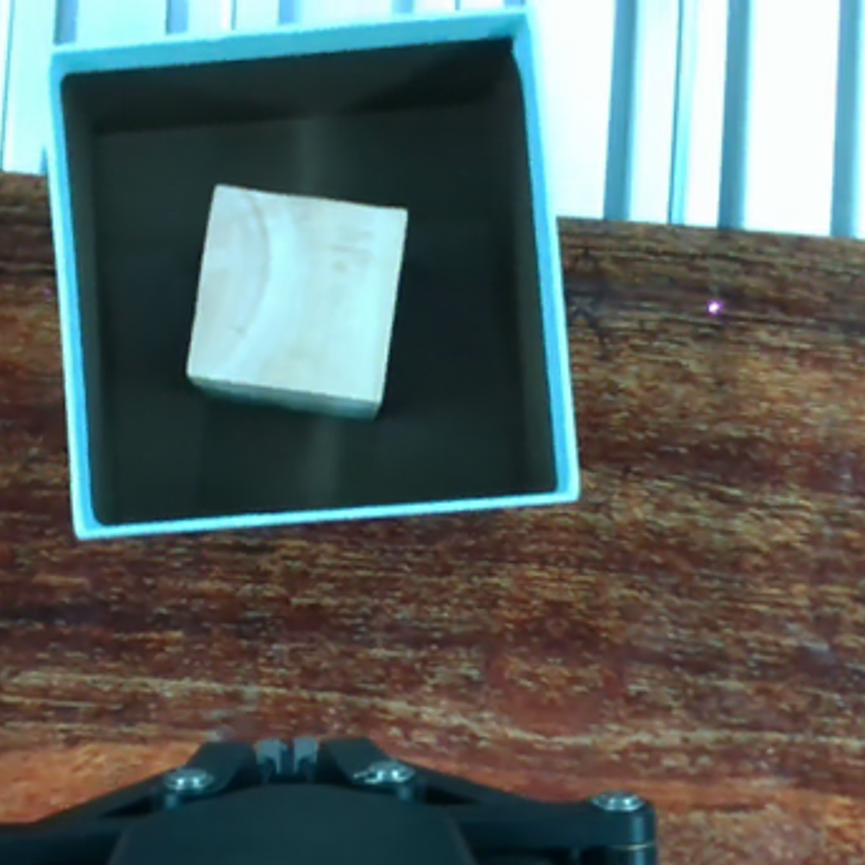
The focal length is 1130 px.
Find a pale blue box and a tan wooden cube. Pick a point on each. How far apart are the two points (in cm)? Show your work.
Pale blue box: at (551, 328), depth ≈ 34.1 cm
Tan wooden cube: at (297, 300), depth ≈ 34.2 cm
Difference across the image ≈ 7.7 cm
Depth difference = 34.2 - 34.1 = 0.1 cm
Straight-line distance = sqrt(difference across the image^2 + depth difference^2) = sqrt(7.7^2 + 0.1^2) = 7.7 cm
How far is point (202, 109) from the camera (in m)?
0.389
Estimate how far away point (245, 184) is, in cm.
40.3
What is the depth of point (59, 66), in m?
0.344
